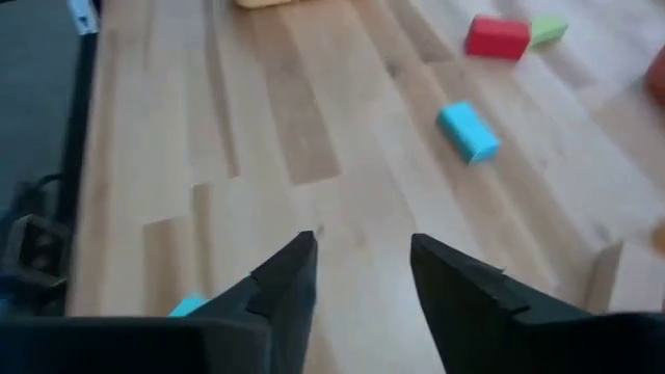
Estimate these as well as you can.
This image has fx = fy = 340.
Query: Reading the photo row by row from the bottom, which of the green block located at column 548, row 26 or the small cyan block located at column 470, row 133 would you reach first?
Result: the small cyan block
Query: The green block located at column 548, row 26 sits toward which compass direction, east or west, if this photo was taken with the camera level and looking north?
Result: east
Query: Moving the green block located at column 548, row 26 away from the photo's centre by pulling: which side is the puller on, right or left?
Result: right
